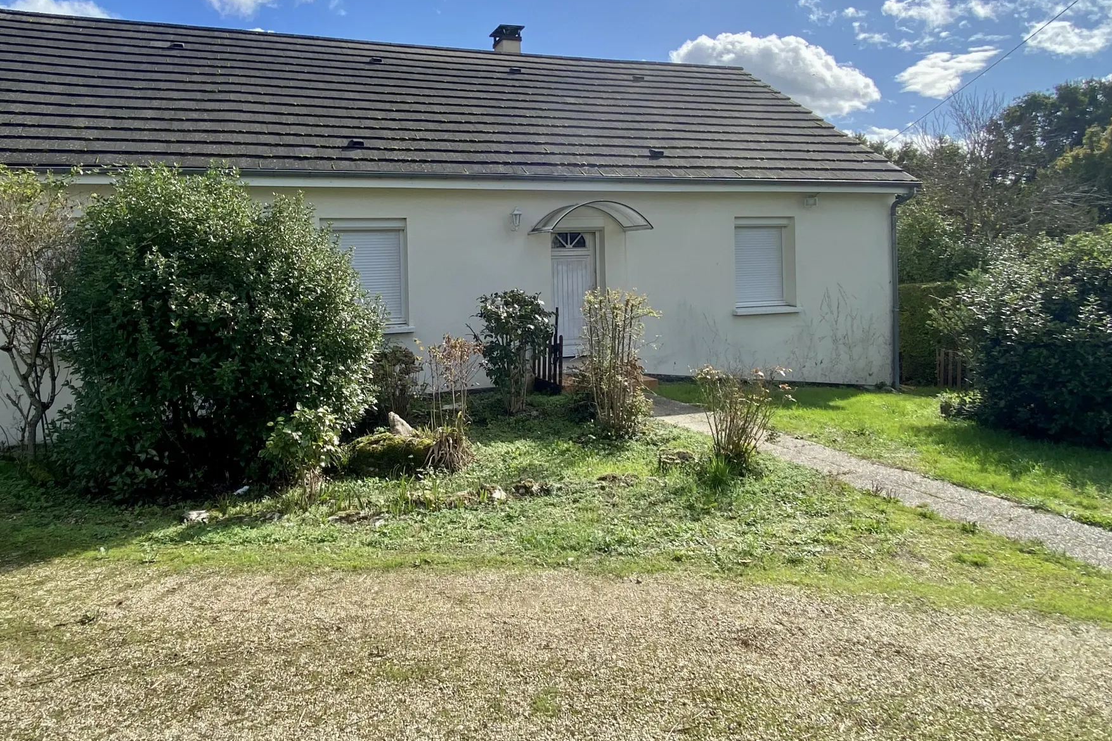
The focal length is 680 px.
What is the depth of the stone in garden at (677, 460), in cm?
659.0
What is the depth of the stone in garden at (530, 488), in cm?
593.8
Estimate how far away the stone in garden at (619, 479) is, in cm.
612.5
